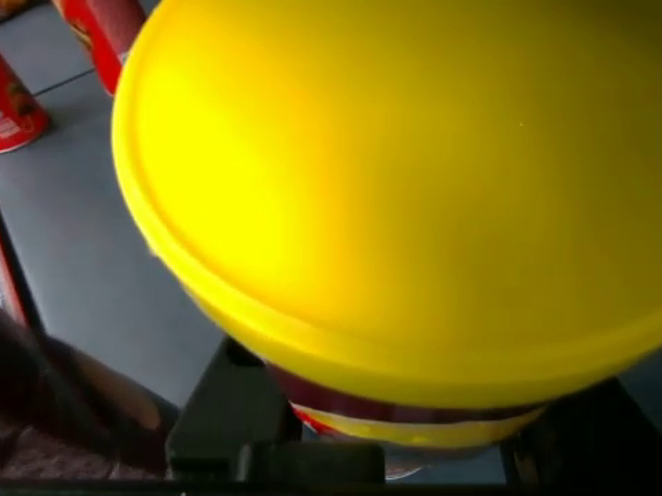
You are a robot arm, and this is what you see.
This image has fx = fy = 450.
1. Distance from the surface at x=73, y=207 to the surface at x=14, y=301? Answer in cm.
Around 8.2 centimetres
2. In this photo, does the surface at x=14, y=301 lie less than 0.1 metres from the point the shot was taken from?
No
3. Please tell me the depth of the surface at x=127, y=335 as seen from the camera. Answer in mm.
Around 287 millimetres
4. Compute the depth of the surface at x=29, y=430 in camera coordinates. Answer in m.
Around 0.113 metres
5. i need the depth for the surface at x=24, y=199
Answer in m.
Around 0.370 metres
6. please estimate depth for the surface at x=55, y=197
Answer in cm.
Around 36.7 centimetres
